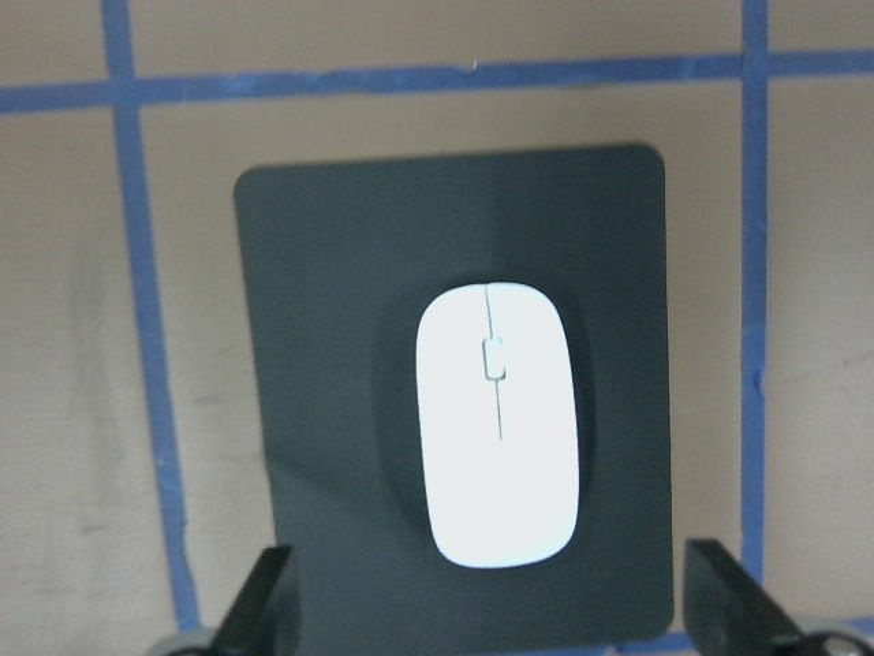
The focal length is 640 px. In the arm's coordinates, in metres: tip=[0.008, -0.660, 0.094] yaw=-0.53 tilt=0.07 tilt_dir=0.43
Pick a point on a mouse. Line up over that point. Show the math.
Mouse: at (496, 397)
Spot straight below the gripper: (464, 473)
Offset right in the picture ≈ 0.012 m
Offset up in the picture ≈ 0.028 m
Picture right, in the arm's axes = (cos(yaw), sin(yaw)) = (cos(-0.53), sin(-0.53)) = (0.863, -0.506)
Picture up, in the arm's axes = (-sin(yaw), cos(yaw)) = (0.506, 0.863)
Move = offset right × picture right + offset up × picture up = 0.012 × (0.863, -0.506) + 0.028 × (0.506, 0.863) = (0.025, 0.018) m
Goal = tip + move = (0.008, -0.660) + (0.025, 0.018) = (0.033, -0.642) m
Distance to move = √(0.025² + 0.018²) = 0.031 m
Lined up before the move (within 0.02 m)? 0.031 ≥ 0.02, so no
